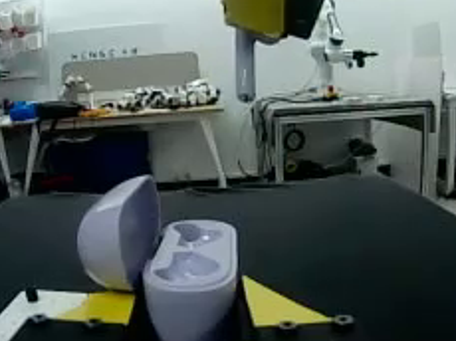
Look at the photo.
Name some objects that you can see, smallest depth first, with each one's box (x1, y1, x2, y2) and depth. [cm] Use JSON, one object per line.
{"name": "white workbench", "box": [264, 95, 436, 196], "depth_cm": 227.2}
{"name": "white workbench", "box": [24, 105, 228, 192], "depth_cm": 275.5}

